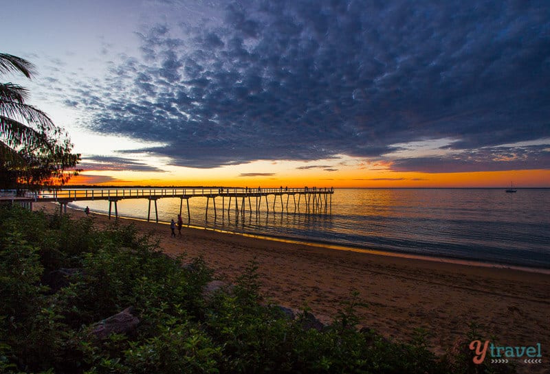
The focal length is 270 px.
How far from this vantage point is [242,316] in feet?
14.9

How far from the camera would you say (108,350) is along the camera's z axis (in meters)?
3.89

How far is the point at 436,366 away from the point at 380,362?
91 centimetres

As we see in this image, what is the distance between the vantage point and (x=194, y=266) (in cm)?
776

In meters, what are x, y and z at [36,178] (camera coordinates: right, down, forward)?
(-19.10, -0.71, 21.73)

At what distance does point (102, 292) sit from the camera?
5.30 metres

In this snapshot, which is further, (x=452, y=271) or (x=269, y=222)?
(x=269, y=222)

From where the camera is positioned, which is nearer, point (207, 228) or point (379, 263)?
point (379, 263)

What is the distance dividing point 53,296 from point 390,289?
45.1 ft

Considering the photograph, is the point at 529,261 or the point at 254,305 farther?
the point at 529,261

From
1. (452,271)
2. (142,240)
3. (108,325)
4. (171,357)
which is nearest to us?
(171,357)

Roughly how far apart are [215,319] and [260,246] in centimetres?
1935

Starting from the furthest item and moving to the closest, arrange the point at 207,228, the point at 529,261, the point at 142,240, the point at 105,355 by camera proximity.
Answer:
the point at 207,228
the point at 529,261
the point at 142,240
the point at 105,355

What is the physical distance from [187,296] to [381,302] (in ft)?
30.3

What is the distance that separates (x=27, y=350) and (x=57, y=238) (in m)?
6.24

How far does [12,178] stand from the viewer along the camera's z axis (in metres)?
20.3

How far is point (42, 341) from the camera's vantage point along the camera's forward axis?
3.37 metres

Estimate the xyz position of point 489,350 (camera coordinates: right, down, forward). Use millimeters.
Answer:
(4065, 3096, 5145)

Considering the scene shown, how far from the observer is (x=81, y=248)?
8602mm

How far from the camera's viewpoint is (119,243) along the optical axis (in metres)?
9.79

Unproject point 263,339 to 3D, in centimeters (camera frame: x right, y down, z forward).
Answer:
(-17, 228, 407)

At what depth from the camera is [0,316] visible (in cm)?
333

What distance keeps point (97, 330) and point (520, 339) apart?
1245cm
